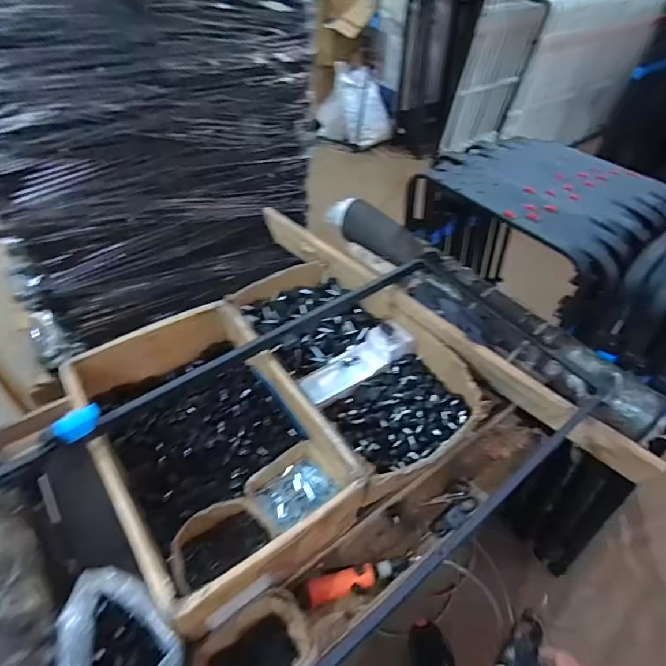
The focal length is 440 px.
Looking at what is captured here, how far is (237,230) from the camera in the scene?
1.657 m

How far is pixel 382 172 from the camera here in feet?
8.539

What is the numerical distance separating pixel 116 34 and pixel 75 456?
1.029 meters

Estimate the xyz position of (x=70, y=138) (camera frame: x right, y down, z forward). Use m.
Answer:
(-0.710, -0.526, 1.187)

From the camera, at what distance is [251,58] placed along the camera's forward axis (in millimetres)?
1315

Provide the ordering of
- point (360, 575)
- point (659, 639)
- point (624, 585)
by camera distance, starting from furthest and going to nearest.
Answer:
point (624, 585) > point (659, 639) > point (360, 575)

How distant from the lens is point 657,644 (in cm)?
121.5

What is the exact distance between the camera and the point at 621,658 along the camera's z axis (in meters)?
1.313

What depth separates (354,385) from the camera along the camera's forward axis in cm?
96.5

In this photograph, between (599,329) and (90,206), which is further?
(90,206)

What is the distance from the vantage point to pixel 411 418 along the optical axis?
36.26 inches

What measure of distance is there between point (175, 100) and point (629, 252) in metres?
1.222

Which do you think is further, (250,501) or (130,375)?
(130,375)

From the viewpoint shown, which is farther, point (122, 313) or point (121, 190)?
point (122, 313)

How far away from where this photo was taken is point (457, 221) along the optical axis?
1368mm

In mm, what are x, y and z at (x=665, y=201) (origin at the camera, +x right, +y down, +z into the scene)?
(772, -305, 1019)

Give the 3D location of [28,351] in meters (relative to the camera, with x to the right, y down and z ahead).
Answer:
(-1.391, 0.083, 2.004)

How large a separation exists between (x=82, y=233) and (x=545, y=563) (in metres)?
1.815

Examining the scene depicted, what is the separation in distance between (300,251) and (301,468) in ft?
1.883

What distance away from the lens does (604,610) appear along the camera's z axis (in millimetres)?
1361

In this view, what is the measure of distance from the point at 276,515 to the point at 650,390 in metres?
0.758

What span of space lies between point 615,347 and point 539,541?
0.821 meters

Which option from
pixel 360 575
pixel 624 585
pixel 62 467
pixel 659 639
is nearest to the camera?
pixel 360 575
